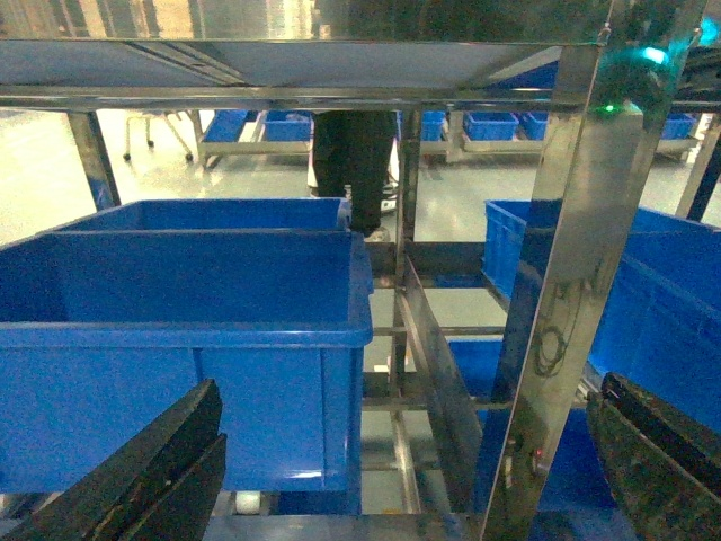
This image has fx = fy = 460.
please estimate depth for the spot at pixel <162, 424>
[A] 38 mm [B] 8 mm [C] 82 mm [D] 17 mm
C
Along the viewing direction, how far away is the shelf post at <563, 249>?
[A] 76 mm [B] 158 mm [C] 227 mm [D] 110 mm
C
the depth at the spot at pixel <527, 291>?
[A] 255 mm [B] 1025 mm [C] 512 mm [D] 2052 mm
A
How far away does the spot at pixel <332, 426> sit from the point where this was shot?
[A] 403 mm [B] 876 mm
A
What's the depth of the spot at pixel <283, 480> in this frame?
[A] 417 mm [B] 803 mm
A
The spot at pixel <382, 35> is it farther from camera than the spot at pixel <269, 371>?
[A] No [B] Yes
A
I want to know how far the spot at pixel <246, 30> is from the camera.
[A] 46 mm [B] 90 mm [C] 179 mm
C
